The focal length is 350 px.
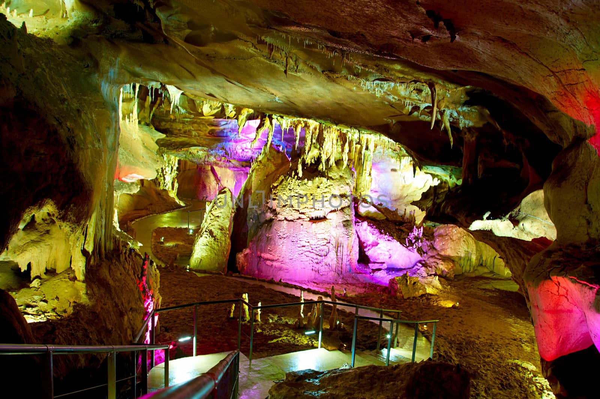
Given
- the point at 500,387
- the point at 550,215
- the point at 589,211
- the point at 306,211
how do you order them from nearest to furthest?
the point at 589,211 → the point at 550,215 → the point at 500,387 → the point at 306,211

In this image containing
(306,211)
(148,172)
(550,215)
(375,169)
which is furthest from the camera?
(375,169)

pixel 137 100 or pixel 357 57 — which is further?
pixel 137 100

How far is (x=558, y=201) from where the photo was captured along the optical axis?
190 inches

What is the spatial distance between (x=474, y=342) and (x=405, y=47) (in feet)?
26.3

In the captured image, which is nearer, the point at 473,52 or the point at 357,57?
the point at 473,52

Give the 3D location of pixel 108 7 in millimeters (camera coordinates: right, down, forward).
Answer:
(-2832, -2835, 5133)

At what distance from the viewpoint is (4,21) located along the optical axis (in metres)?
3.72

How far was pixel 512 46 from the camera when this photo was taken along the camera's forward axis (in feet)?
11.0

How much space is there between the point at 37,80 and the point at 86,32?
1.75 metres

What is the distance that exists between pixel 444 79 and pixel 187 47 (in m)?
4.13

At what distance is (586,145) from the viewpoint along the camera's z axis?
439 centimetres

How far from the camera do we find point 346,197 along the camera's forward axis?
14.4 m

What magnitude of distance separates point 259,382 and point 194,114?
405 inches

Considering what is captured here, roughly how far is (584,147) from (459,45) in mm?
2327

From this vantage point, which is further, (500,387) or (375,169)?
(375,169)

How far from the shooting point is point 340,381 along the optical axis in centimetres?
368

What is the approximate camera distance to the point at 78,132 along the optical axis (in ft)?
15.6

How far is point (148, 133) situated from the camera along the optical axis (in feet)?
35.6

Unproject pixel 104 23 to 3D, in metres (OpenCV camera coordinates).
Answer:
(-3.03, -2.73, 5.39)

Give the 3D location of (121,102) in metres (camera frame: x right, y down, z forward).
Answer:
(-4.47, -2.42, 8.70)

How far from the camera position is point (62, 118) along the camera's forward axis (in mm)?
4469

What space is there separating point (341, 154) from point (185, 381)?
43.9 feet
